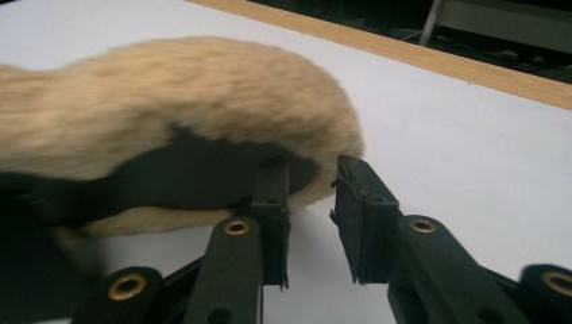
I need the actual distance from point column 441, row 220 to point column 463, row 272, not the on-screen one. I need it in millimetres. 152 millimetres
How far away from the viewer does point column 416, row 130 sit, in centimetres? 25.1 centimetres
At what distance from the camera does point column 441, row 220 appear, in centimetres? 18.9 centimetres
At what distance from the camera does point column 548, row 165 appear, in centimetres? 22.8 centimetres
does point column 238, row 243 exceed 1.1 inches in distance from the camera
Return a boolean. True
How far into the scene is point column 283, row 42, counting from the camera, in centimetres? 35.7 centimetres
